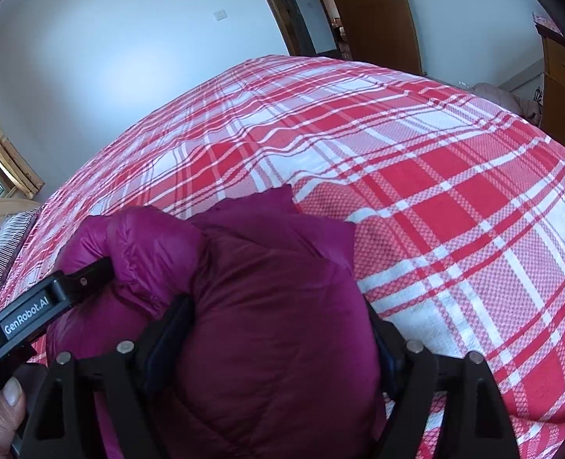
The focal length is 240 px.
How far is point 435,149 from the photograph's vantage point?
0.17 meters

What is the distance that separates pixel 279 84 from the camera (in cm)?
44.6

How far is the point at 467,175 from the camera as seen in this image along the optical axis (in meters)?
0.14

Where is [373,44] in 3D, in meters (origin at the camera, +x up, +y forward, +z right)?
(1.761, 1.639, 0.902)

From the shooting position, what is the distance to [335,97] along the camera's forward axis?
0.30 m

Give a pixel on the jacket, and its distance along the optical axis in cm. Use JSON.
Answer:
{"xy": [275, 322], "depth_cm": 8.4}

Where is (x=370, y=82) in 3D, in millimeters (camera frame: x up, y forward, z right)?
(242, 318, 148)

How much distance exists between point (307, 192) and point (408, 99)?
8.49 inches

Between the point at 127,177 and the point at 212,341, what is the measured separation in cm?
44.4

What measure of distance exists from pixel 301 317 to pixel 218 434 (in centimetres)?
5.6

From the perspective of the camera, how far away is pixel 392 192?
0.16m

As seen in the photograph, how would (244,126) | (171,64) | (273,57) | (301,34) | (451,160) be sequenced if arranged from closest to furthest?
(451,160) → (244,126) → (273,57) → (171,64) → (301,34)

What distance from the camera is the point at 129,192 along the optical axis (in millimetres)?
331

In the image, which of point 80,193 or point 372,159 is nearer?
point 372,159

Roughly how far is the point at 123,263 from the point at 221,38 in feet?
7.22

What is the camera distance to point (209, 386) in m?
0.07

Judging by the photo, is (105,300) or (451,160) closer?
(105,300)

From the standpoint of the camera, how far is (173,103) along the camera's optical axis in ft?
2.86
